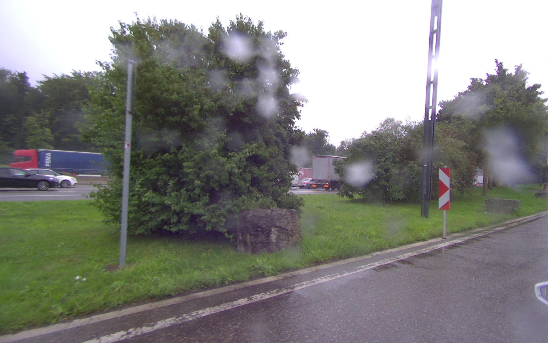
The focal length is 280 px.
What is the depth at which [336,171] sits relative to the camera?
1489 centimetres

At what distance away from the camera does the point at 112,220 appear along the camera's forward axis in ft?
17.4

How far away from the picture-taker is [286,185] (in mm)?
7665

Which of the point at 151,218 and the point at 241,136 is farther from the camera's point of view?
the point at 241,136

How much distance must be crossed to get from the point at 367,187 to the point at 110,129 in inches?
444

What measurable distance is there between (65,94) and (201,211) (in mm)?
92586

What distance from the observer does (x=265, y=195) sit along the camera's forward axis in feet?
20.4

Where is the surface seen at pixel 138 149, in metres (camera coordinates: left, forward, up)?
(2.80, 5.71, 0.47)

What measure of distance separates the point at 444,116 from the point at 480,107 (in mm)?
14456

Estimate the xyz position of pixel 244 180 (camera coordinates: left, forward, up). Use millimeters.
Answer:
(654, 5817, -135)

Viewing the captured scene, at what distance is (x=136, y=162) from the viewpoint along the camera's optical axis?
19.9 ft

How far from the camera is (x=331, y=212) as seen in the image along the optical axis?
32.5 ft

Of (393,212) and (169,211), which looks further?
(393,212)

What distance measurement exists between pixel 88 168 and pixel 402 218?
4589 centimetres

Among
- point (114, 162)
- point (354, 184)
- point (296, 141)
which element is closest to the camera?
point (114, 162)

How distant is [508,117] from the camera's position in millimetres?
16765

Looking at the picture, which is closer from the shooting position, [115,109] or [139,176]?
[139,176]

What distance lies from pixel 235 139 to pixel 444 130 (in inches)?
619

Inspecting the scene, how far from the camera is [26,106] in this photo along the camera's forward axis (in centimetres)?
7360

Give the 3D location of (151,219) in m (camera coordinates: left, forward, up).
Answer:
(2.42, 5.46, -0.86)

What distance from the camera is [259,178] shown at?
20.1 ft

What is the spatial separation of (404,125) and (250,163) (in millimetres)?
11399

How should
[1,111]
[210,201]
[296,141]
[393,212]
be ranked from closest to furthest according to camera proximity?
[210,201] → [296,141] → [393,212] → [1,111]
